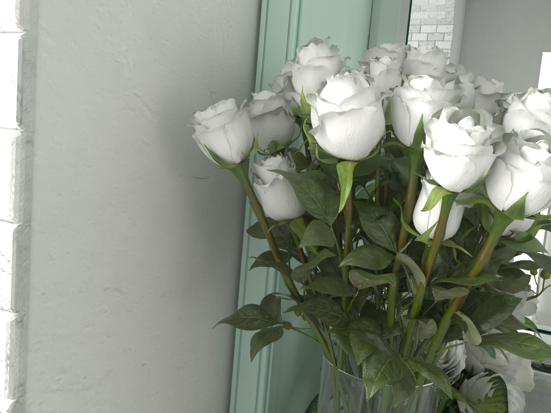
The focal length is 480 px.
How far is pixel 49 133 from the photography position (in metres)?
0.36

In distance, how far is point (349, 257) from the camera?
40 cm

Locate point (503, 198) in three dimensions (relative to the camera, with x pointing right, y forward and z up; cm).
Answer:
(16, 34, -1)

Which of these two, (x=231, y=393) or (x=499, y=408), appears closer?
(x=499, y=408)

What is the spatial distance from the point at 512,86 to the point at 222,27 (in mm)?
626

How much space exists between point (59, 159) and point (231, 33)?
0.98 ft

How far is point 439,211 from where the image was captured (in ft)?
1.24

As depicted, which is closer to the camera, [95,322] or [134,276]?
[95,322]

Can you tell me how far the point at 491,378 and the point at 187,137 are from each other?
525 millimetres

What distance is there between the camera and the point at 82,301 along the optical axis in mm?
408

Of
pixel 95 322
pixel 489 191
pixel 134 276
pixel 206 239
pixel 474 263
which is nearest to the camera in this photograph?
pixel 489 191

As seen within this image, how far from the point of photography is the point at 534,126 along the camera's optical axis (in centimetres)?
38

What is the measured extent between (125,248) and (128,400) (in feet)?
0.53

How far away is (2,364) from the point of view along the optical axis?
1.15ft

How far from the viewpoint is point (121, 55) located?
0.42m

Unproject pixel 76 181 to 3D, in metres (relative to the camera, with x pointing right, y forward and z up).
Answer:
(-0.16, 0.39, 0.00)

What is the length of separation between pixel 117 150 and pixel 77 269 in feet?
0.35

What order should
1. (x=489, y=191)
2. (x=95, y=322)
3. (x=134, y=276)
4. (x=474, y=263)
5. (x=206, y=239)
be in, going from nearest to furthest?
(x=489, y=191)
(x=474, y=263)
(x=95, y=322)
(x=134, y=276)
(x=206, y=239)

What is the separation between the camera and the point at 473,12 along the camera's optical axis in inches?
36.9

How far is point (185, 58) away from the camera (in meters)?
0.51

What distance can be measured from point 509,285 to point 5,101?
0.50m

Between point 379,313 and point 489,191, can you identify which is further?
point 379,313

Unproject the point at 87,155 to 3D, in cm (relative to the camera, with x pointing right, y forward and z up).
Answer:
(-16, 39, 3)
